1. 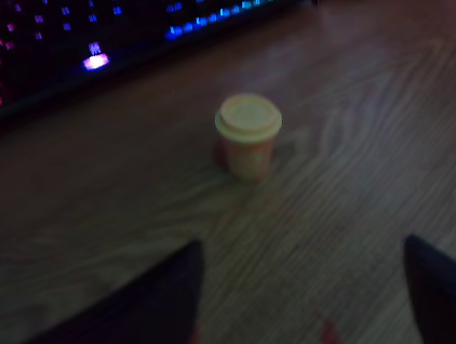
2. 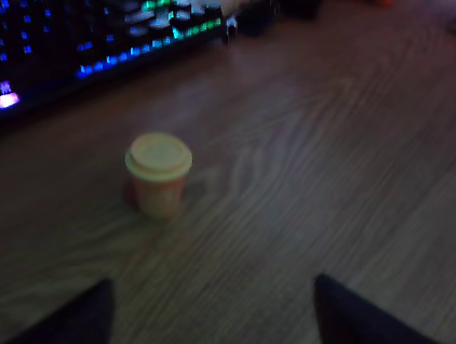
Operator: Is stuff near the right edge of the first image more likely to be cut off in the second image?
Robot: No.
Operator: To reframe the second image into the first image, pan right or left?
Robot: Left.
